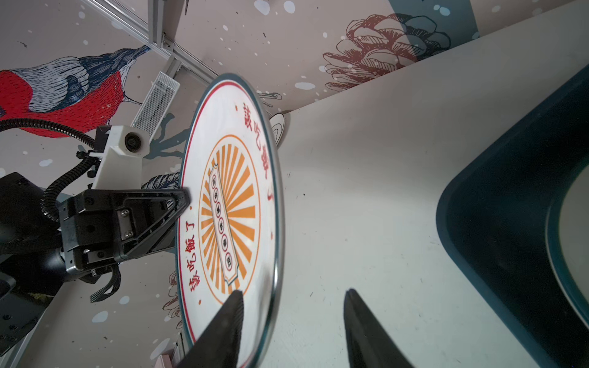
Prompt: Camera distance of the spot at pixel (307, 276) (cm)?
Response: 37.2 cm

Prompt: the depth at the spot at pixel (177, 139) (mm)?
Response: 668 mm

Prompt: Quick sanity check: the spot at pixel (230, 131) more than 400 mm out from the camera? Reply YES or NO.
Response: NO

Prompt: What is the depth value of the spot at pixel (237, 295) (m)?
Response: 0.088 m

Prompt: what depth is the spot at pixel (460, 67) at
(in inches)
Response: 11.6 in

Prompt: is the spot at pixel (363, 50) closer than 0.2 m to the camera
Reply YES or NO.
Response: NO

